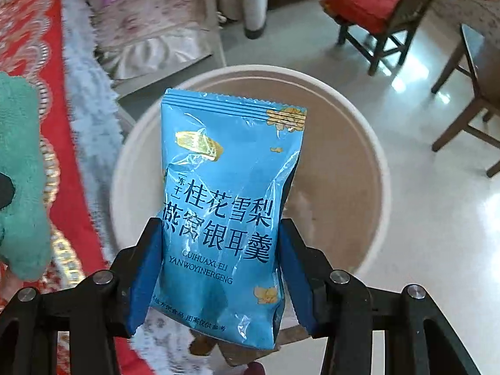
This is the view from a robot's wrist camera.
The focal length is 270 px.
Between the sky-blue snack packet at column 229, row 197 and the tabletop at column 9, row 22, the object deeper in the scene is the tabletop.
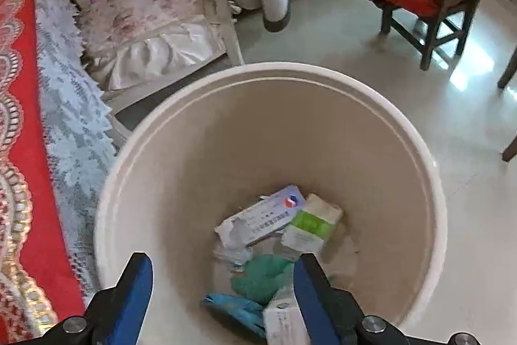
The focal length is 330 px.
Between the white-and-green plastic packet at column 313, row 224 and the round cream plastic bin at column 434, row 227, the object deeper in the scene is the white-and-green plastic packet.
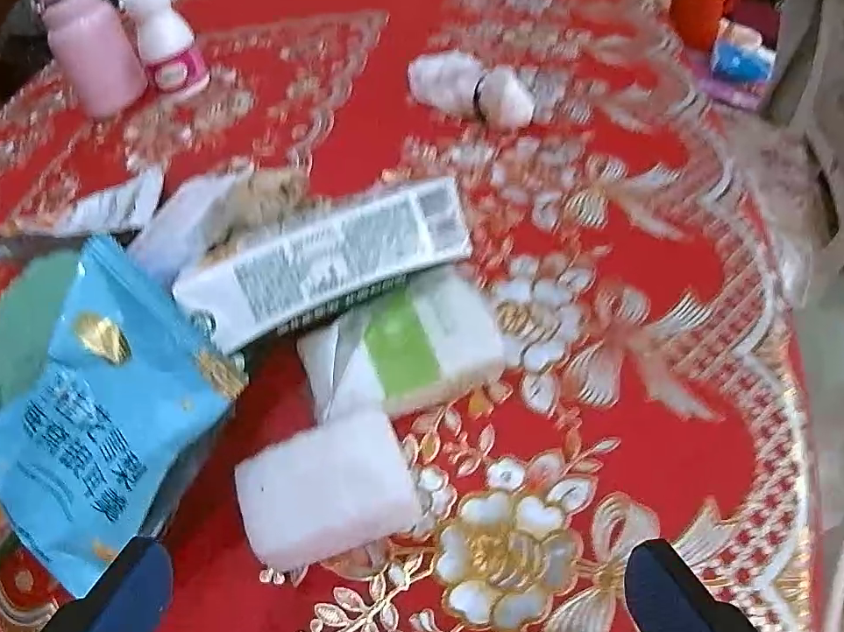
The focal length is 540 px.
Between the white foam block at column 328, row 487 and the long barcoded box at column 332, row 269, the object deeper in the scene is the long barcoded box.
